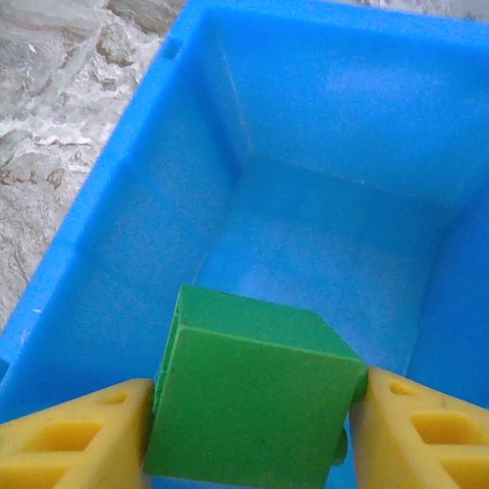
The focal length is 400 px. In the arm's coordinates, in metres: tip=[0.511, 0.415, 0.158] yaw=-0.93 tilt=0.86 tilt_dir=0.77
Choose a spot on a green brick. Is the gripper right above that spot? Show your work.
Green brick: pixel (253, 408)
Going straight down, the gripper lands at: (253, 395)
Error right in the picture ≈ 0.003 m
Error up in the picture ≈ -0.003 m
Picture right, in the arm's axes = (cos(yaw), sin(yaw)) = (cos(-0.93), sin(-0.93)) = (0.598, -0.802)
Picture up, in the arm's axes = (-sin(yaw), cos(yaw)) = (0.802, 0.598)
Move = error right × picture right + error up × picture up = 0.003 × (0.598, -0.802) + (-0.003) × (0.802, 0.598) = (-0.001, -0.004) m
New position = tip + move = (0.511, 0.415) + (-0.001, -0.004) = (0.510, 0.411) m
Length of the move = √((-0.001)² + (-0.004)²) = 0.004 m
Lined up (within 0.02 m)? 0.004 < 0.02, so yes
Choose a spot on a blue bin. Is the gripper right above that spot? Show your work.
Blue bin: pixel (125, 204)
Going straight down, the gripper lands at: (253, 395)
Error right in the picture ≈ -0.051 m
Error up in the picture ≈ 0.072 m
Picture right, in the arm's axes = (cos(yaw), sin(yaw)) = (cos(-0.93), sin(-0.93)) = (0.598, -0.802)
Picture up, in the arm's axes = (-sin(yaw), cos(yaw)) = (0.802, 0.598)
Move = error right × picture right + error up × picture up = -0.051 × (0.598, -0.802) + 0.072 × (0.802, 0.598) = (0.027, 0.084) m
New position = tip + move = (0.511, 0.415) + (0.027, 0.084) = (0.538, 0.499) m
Length of the move = √(0.027² + 0.084²) = 0.088 m
Lined up (within 0.02 m)? 0.088 ≥ 0.02, so no
